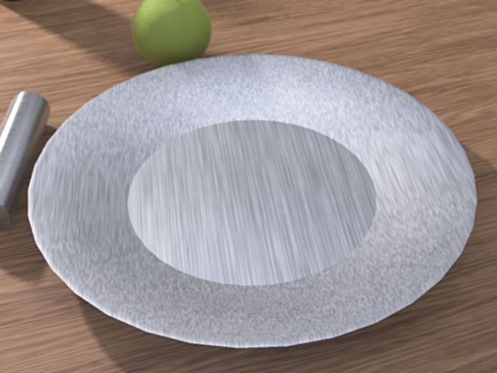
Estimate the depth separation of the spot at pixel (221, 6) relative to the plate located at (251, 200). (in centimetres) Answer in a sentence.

The spot at pixel (221, 6) is more remote from the camera than the plate located at (251, 200) by 19.7 cm.

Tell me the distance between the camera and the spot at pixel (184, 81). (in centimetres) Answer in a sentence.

Measured from the camera, the spot at pixel (184, 81) is 55.9 cm away.

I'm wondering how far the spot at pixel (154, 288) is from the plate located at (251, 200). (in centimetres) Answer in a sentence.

The plate located at (251, 200) and the spot at pixel (154, 288) sit about 9.3 cm from each other.

